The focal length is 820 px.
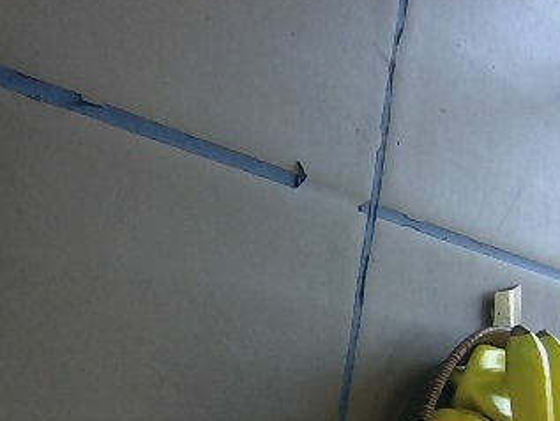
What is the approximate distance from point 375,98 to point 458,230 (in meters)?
0.166

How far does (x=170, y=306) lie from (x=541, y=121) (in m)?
0.515

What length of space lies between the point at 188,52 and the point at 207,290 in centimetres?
14.1

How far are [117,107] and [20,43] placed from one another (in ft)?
0.207

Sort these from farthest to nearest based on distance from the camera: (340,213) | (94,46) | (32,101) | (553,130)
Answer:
(553,130) > (340,213) > (94,46) > (32,101)

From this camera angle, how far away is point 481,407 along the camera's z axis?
0.644 m

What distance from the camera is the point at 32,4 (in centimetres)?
40.6

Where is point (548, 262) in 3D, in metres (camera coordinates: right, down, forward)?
(0.283, 0.055, 0.869)

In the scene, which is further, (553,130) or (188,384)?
(553,130)

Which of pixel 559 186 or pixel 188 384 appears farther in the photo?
pixel 559 186

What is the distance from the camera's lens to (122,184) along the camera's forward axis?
1.468 feet

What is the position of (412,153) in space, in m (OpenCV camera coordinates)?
(0.106, -0.045, 0.664)

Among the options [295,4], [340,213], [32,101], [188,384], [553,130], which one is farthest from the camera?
[553,130]

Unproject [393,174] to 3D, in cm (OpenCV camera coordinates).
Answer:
(8.8, -2.8, 64.4)

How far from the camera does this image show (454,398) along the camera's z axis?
0.652 m

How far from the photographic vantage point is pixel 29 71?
15.93 inches

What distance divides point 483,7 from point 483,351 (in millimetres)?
302

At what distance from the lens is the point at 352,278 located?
0.607 metres

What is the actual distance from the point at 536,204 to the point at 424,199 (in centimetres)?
21.4

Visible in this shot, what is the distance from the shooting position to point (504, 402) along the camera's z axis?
25.42 inches

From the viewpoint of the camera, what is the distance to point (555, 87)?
867mm

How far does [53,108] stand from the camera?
1.361ft

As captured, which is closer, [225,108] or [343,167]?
[225,108]
